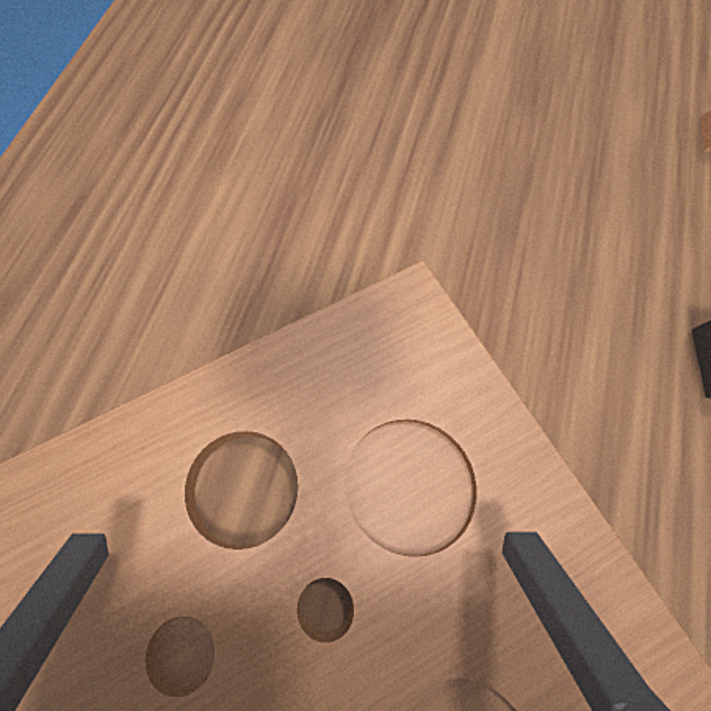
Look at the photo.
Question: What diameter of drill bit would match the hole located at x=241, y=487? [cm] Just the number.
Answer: 4

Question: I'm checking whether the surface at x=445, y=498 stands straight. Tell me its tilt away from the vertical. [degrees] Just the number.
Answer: 90

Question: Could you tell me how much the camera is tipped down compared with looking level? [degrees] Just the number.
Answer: 70

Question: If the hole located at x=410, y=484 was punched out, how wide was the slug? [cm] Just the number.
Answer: 4

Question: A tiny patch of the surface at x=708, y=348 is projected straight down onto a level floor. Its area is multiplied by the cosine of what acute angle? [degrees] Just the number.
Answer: 90

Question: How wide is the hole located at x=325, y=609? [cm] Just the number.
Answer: 2

